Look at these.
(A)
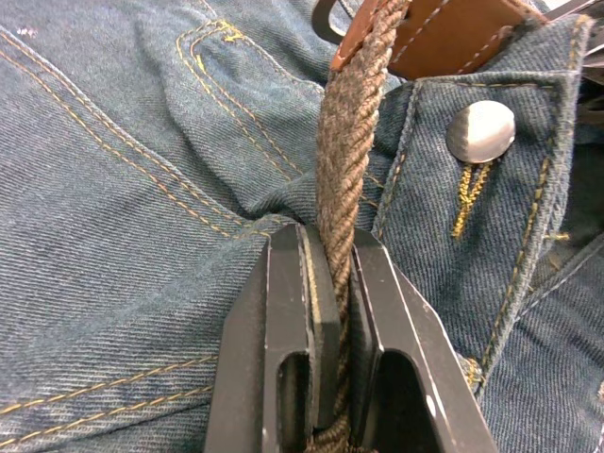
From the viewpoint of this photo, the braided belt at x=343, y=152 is 3.0 inches away.
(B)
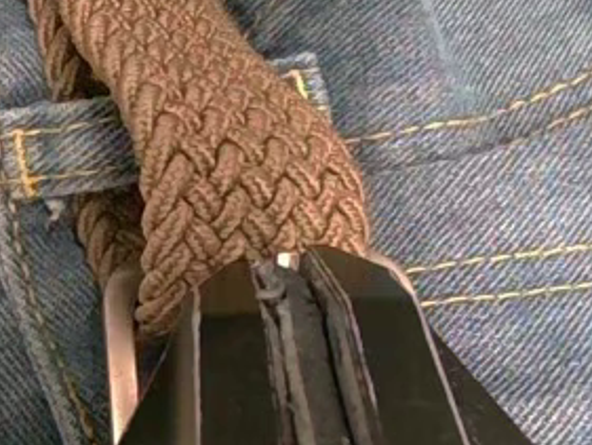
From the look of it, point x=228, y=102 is 4.2 inches from the camera.
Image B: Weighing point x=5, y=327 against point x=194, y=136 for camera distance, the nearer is point x=194, y=136.
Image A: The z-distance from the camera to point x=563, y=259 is 5.5 inches.
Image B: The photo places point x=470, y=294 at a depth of 5.3 inches.
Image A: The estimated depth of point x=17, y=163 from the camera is 5.0 inches.
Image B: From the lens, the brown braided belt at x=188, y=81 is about 4.3 inches away.
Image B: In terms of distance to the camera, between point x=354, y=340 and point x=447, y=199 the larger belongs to point x=447, y=199.
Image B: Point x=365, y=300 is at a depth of 3.1 inches.
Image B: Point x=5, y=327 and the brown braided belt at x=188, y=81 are 1.9 inches apart.
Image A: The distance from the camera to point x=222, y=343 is 2.4 inches.
